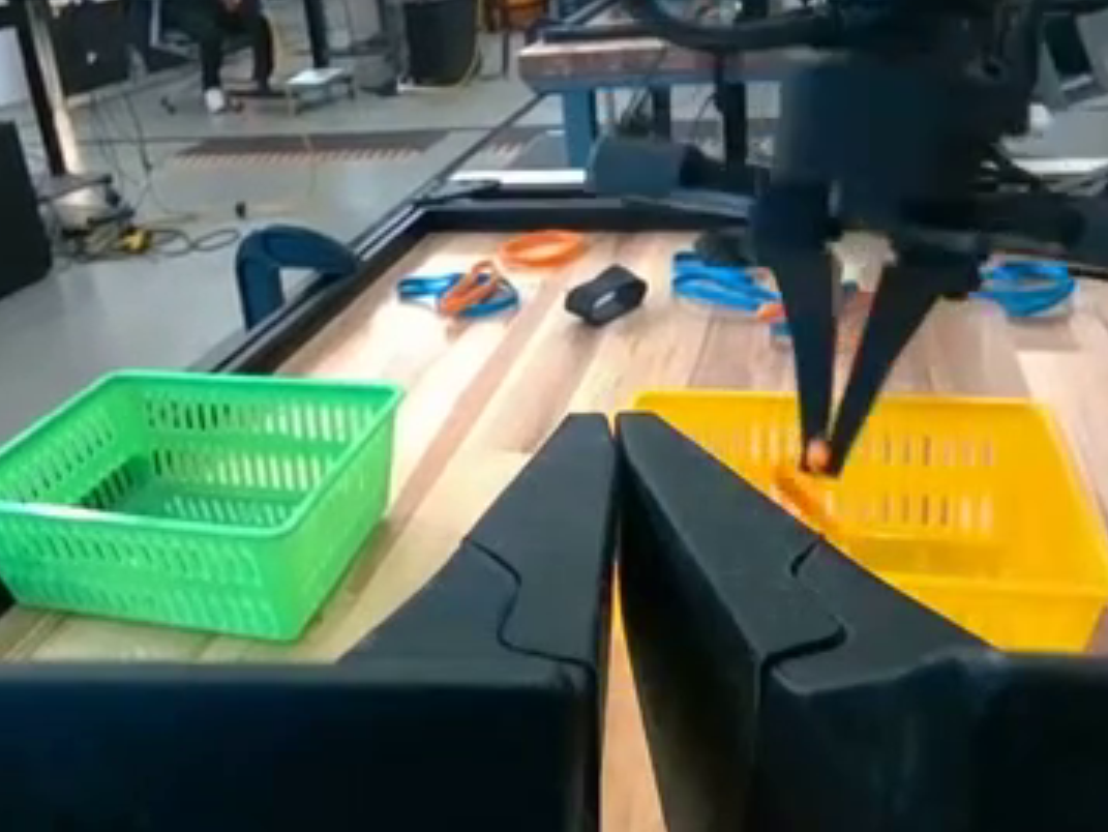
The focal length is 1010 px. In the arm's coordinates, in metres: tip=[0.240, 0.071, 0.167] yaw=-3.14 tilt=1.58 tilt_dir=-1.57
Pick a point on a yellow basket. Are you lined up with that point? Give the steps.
Yellow basket: pixel (960, 513)
Spot straight below the gripper: below the picture
Offset right in the picture ~ 0.132 m
Offset up in the picture ~ 0.229 m
Picture right, in the arm's axes = (cos(yaw), sin(yaw)) = (cos(-3.14), sin(-3.14)) = (-1.000, -0.002)
Picture up, in the arm's axes = (-sin(yaw), cos(yaw)) = (0.002, -1.000)
Move = offset right * picture right + offset up * picture up = 0.132 * (-1.000, -0.002) + 0.229 * (0.002, -1.000) = (-0.132, -0.229) m
Goal = tip + move = (0.240, 0.071) + (-0.132, -0.229) = (0.108, -0.158) m
Length of the move = sqrt((-0.132)**2 + (-0.229)**2) = 0.264 m
Lined up (within 0.02 m)? 0.264 >= 0.02, so no
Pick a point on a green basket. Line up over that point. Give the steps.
Green basket: pixel (181, 547)
Spot straight below the gripper: below the picture
Offset right in the picture ~ -0.152 m
Offset up in the picture ~ 0.210 m
Picture right, in the arm's axes = (cos(yaw), sin(yaw)) = (cos(-3.14), sin(-3.14)) = (-1.000, -0.002)
Picture up, in the arm's axes = (-sin(yaw), cos(yaw)) = (0.002, -1.000)
Move = offset right * picture right + offset up * picture up = -0.152 * (-1.000, -0.002) + 0.210 * (0.002, -1.000) = (0.152, -0.210) m
Goal = tip + move = (0.240, 0.071) + (0.152, -0.210) = (0.392, -0.139) m
Length of the move = sqrt(0.152**2 + (-0.210)**2) = 0.259 m
Lined up before moving (within 0.02 m)? 0.259 >= 0.02, so no
